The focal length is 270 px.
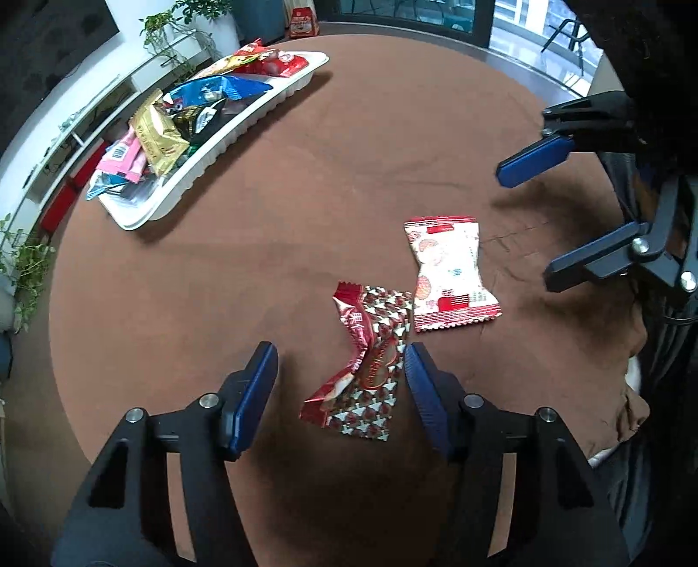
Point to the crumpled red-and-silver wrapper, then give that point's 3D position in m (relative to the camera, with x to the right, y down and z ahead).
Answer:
(369, 364), at (0.013, 0.037, 0.115)

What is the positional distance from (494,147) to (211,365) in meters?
0.243

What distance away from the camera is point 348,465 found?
0.339ft

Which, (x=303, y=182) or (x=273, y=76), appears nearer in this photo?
(x=303, y=182)

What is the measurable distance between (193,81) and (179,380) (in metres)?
0.255

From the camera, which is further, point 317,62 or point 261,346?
point 317,62

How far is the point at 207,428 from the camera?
0.198 ft

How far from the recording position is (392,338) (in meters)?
0.120

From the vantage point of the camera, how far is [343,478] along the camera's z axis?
0.330ft

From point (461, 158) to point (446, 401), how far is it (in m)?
0.163

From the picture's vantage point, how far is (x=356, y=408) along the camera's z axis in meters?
0.110

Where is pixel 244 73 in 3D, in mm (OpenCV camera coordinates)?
(-103, -220, 211)

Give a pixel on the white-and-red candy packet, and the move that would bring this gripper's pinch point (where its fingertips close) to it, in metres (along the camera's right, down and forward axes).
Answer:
(449,275), offset (0.055, -0.037, -0.002)

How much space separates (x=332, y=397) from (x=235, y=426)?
0.165ft

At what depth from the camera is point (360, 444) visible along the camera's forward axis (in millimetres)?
107

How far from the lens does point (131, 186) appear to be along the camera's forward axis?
19.4 centimetres

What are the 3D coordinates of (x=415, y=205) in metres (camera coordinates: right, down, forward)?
(0.043, -0.043, 0.149)

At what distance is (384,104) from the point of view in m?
0.191

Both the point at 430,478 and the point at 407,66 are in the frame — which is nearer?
the point at 430,478
